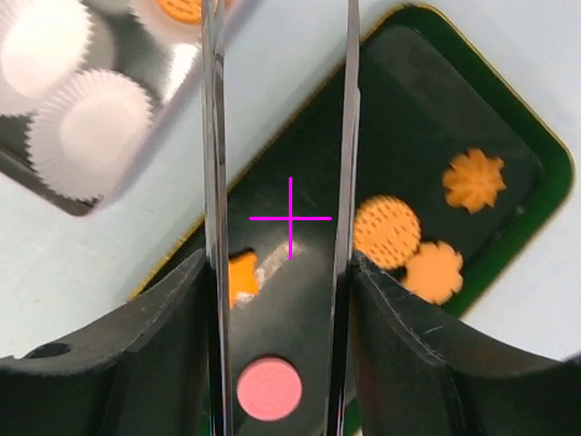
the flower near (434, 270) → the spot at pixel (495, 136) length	0.103 metres.
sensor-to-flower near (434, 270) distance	0.335 metres.
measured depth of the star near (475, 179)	0.332 metres.
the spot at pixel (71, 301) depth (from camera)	0.320 metres.
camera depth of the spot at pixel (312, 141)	0.323 metres.
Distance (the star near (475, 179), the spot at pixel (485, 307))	0.100 metres.
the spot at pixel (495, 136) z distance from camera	0.341 metres.
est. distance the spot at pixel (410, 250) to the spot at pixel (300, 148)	0.101 metres.
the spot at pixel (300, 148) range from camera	0.322 metres.
